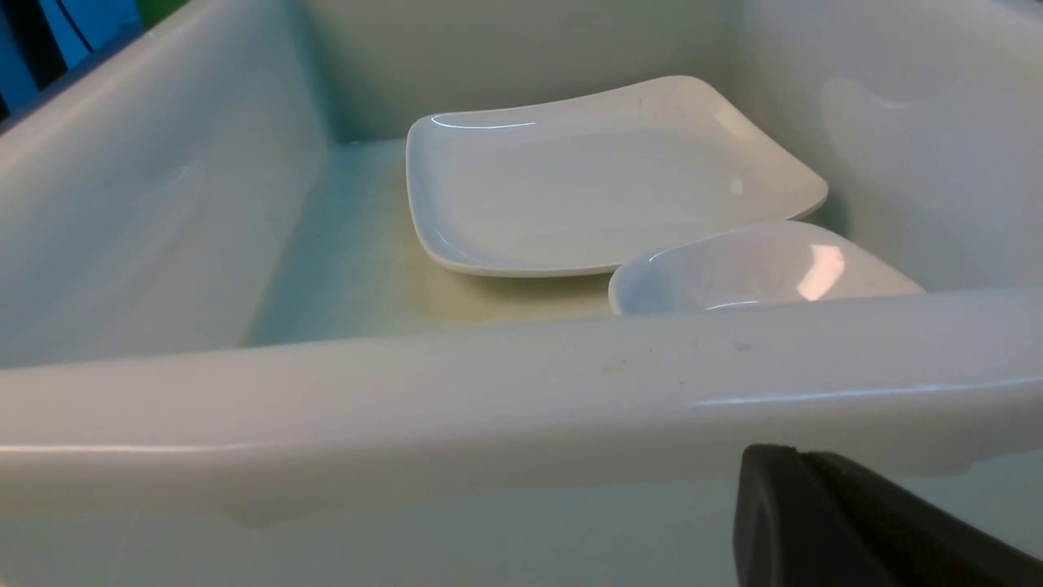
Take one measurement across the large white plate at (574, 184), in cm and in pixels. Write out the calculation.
Actual size ≈ 24.0 cm
Opposite edges: (412, 211), (785, 150)
Size in the image = √((785 − 412)² + (211 − 150)²) = 378 px
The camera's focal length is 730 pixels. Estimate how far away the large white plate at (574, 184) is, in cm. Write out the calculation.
Depth = focal length × actual size / size in the image = 730 × 24.0 / 378 = 46.3 cm
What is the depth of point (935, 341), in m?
0.137
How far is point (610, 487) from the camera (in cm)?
13.7
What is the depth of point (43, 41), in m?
0.709
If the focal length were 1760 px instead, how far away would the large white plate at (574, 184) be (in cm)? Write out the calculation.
Depth = focal length × actual size / size in the image = 1760 × 24.0 / 378 = 111.7 cm
